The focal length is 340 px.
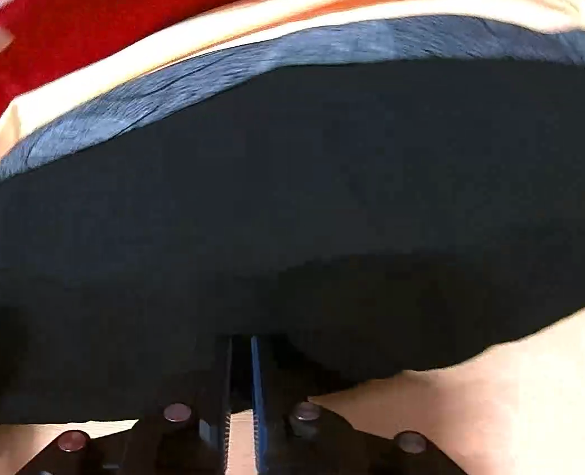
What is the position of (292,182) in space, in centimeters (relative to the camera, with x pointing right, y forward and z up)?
(0.0, 15.1, 2.4)

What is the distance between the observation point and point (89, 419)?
13.1cm

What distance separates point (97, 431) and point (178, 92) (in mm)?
191

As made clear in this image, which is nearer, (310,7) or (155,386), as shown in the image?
(155,386)

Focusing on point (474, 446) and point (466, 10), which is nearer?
point (474, 446)

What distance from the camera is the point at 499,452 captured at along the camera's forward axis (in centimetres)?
9.8

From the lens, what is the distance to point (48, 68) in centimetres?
20.5

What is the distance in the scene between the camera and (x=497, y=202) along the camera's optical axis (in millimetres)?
131

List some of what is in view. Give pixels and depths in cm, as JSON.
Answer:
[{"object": "pants", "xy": [307, 192], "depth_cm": 14.8}]

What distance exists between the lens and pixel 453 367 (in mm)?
116

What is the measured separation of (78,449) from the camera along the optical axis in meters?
0.06

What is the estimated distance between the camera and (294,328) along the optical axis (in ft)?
0.43

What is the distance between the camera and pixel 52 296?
0.16 metres

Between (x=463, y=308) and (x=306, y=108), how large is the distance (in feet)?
0.38

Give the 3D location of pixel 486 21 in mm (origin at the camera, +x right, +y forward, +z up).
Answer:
(128, 160, 136)

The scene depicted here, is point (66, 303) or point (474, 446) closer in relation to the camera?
point (474, 446)

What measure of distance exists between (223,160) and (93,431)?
0.15 m

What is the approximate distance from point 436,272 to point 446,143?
61 millimetres
